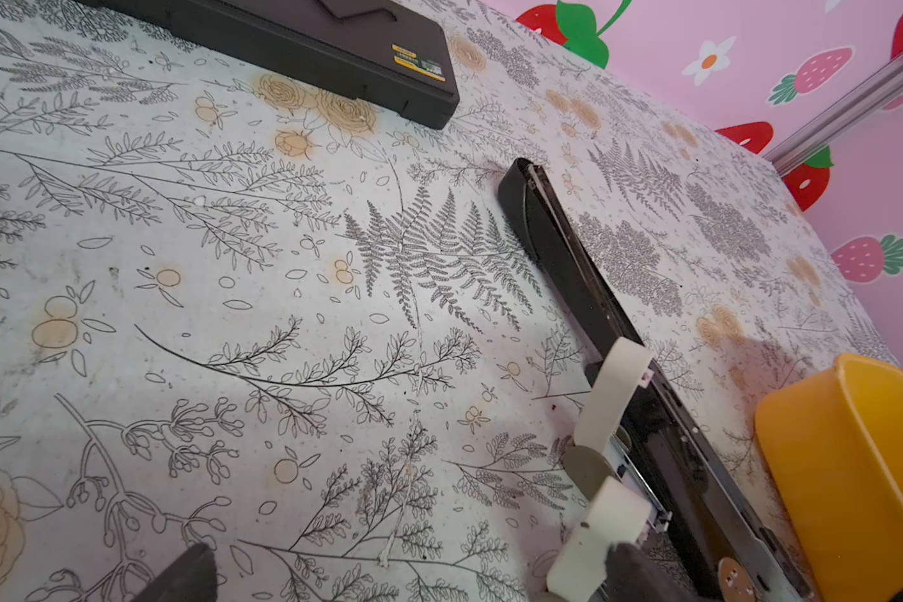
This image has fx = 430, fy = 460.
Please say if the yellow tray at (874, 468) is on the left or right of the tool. Right.
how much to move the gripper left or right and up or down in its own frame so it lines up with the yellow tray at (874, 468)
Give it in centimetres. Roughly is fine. 27 cm right, 10 cm down.
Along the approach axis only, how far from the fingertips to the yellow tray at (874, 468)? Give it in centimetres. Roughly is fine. Approx. 12 cm.
